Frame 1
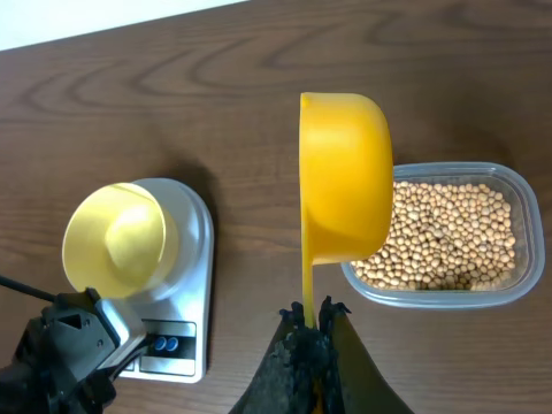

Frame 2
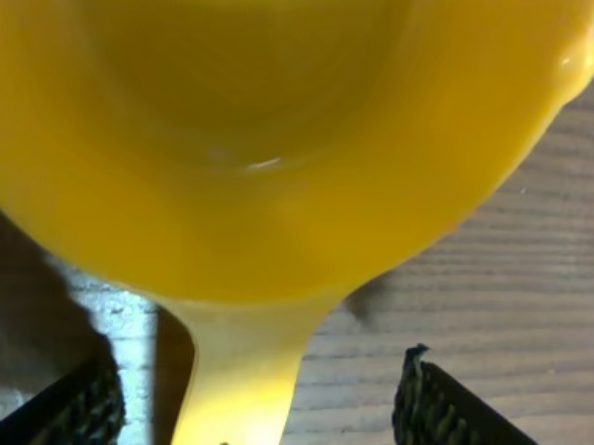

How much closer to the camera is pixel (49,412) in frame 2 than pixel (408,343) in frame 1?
279 millimeters
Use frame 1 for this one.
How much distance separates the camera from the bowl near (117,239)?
429 millimeters
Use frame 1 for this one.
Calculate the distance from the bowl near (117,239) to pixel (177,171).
108 millimeters
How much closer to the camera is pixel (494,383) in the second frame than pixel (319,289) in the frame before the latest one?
248 millimeters
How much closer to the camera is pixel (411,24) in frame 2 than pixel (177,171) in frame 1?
402 millimeters
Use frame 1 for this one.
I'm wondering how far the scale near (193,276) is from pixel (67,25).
446 millimeters
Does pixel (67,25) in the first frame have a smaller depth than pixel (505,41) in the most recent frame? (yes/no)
no
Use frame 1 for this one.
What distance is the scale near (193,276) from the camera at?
407 millimeters
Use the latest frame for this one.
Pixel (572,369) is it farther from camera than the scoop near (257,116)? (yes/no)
yes
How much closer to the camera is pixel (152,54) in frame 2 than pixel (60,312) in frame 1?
218 millimeters
